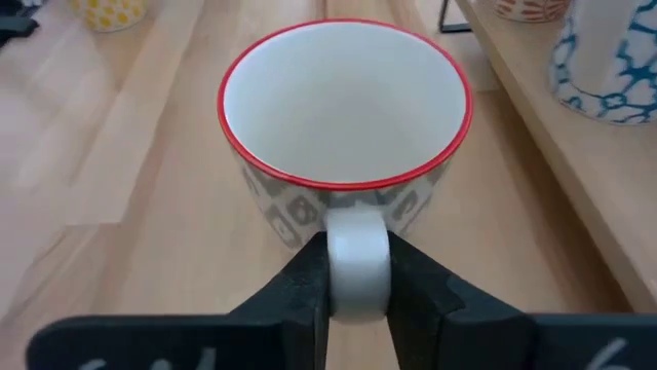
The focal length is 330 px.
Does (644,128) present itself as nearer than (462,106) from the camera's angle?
No

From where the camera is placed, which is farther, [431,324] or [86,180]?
[86,180]

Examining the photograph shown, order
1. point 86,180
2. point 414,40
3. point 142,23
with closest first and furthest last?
point 414,40 < point 86,180 < point 142,23

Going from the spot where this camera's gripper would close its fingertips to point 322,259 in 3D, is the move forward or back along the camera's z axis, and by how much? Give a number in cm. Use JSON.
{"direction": "back", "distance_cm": 2.6}

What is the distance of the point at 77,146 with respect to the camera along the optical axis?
9.80 inches

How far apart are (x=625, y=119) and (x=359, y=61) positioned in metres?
0.149

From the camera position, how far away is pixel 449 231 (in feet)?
0.633

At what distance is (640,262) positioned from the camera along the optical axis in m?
0.132

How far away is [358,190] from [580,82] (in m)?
0.159

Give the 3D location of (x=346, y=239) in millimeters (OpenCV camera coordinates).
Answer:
(5, 14, 88)

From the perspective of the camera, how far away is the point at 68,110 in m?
0.275

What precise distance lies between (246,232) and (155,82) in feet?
0.604

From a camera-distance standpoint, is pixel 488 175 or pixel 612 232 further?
pixel 488 175

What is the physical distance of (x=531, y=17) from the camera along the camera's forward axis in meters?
0.235

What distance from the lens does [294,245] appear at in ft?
0.408

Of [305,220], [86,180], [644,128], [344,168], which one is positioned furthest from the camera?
[86,180]

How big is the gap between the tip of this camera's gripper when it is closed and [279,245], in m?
0.093

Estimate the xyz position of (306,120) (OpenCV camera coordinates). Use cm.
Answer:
(-0.9, -2.8, 14.2)

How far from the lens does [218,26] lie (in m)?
0.344

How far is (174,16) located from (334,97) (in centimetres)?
31.7

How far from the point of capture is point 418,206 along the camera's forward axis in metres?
0.108

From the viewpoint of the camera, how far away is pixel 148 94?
28.2 centimetres

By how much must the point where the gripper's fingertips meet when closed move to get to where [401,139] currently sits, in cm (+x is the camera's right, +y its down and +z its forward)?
(2.0, -3.8, 2.5)

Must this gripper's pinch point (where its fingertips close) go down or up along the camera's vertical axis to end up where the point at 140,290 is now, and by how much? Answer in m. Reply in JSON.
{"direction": "down", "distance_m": 0.039}

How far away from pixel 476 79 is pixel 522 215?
131 millimetres

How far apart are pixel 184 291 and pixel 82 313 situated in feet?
0.176

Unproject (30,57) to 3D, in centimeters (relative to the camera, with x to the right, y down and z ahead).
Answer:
(-29.6, -12.9, 32.7)
